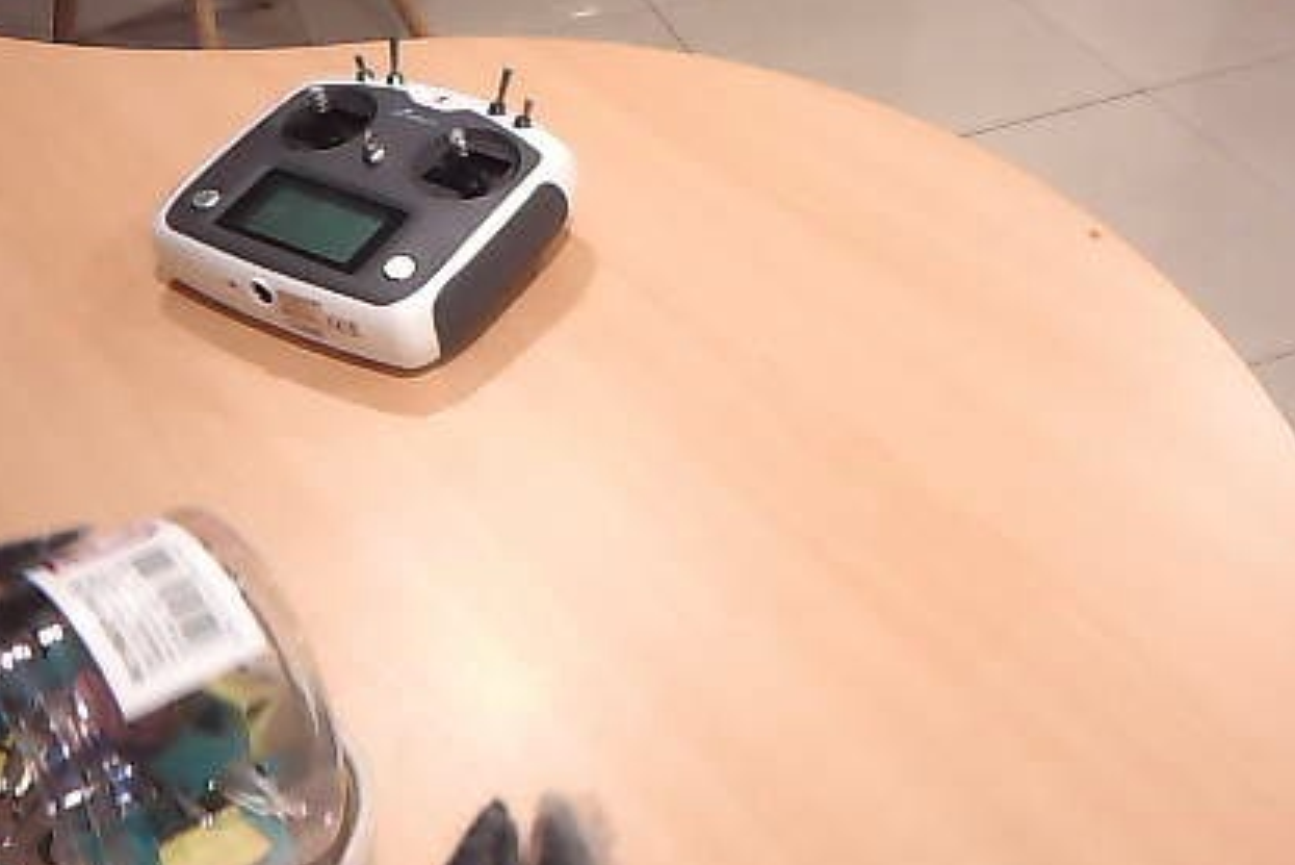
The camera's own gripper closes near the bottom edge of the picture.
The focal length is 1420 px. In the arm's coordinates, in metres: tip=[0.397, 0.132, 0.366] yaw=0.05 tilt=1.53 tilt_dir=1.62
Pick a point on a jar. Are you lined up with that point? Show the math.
Jar: pixel (129, 757)
Going straight down, the gripper lands: below the image
Error right in the image ≈ -0.129 m
Error up in the image ≈ 0.152 m
Image right, in the arm's axes = (cos(yaw), sin(yaw)) = (cos(0.05), sin(0.05)) = (0.999, 0.050)
Image up, in the arm's axes = (-sin(yaw), cos(yaw)) = (-0.050, 0.999)
Move = error right * image right + error up * image up = -0.129 * (0.999, 0.050) + 0.152 * (-0.050, 0.999) = (-0.136, 0.145) m
Target = tip + move = (0.397, 0.132) + (-0.136, 0.145) = (0.261, 0.277) m
Length of the move = sqrt((-0.136)^2 + 0.145^2) = 0.199 m
Lined up (within 0.02 m)? 0.199 >= 0.02, so no
